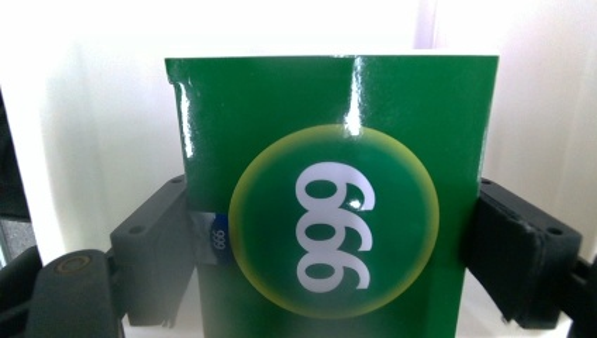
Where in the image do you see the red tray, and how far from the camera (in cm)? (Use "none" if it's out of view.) none
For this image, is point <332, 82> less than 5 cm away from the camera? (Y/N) N
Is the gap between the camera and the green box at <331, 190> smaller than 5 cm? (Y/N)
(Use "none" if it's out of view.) N
